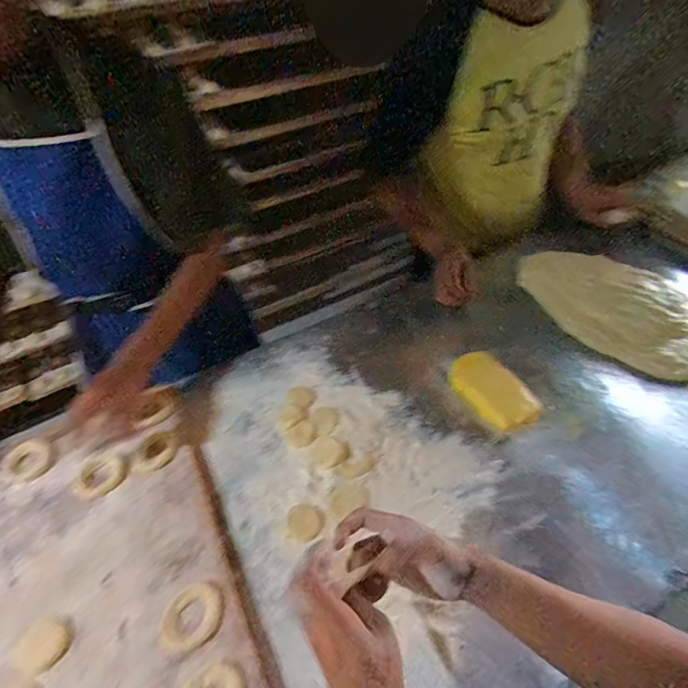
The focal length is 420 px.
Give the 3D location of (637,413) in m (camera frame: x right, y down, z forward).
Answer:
(0.467, 0.111, 0.665)

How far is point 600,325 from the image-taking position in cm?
77.1

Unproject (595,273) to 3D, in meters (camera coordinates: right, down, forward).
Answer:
(0.482, -0.134, 0.802)

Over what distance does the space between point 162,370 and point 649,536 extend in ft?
2.534

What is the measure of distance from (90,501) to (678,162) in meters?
1.406

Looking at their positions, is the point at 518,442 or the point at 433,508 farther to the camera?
the point at 518,442

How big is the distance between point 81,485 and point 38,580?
12.2 cm

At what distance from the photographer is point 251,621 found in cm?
50.2

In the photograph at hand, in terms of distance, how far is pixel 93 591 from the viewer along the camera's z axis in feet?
1.696

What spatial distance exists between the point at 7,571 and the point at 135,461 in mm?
190

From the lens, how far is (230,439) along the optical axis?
677 mm

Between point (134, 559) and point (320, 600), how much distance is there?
318 mm

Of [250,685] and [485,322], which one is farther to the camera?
[485,322]

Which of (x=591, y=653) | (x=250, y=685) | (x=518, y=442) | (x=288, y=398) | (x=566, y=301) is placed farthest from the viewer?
(x=566, y=301)

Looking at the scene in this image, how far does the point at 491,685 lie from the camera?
45.2 centimetres

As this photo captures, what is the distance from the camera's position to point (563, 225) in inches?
40.38

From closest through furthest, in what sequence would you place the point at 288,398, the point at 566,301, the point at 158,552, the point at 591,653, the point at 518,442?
the point at 591,653 → the point at 158,552 → the point at 518,442 → the point at 288,398 → the point at 566,301

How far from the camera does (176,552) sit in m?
0.545

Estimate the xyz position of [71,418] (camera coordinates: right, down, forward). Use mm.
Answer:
(-437, 120, 670)

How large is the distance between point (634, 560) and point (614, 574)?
29 mm

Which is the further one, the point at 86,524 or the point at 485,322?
the point at 485,322

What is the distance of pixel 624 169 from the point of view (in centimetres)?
98.4

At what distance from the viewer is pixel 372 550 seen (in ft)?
1.437
